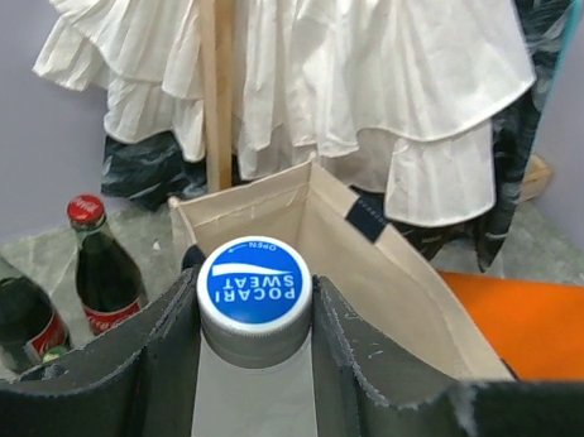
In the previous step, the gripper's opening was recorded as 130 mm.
1. Of pixel <61, 427> and pixel <511, 32>, which is a longer way from the camera? Tell me briefly.
Pixel <511, 32> is deeper.
2. Which one is more distant from the lens: the spot at <396, 281> or pixel <559, 294>? Tell me briefly.
Pixel <559, 294> lies farther out.
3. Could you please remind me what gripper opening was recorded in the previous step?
130 mm
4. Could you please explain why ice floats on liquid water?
Ice floats because it is less dense than liquid water.
5. Judging by depth only, is the blue cap at <253, 283> nearer to the viewer than pixel <454, 253>?
yes
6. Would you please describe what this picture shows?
A black gripper holds an item with a blue and white Pocari Sweat top over an open beige container, with dark bottles on the left, white ruffled fabric hanging behind and something orange on the right.
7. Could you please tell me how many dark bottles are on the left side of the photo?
Two dark bottles
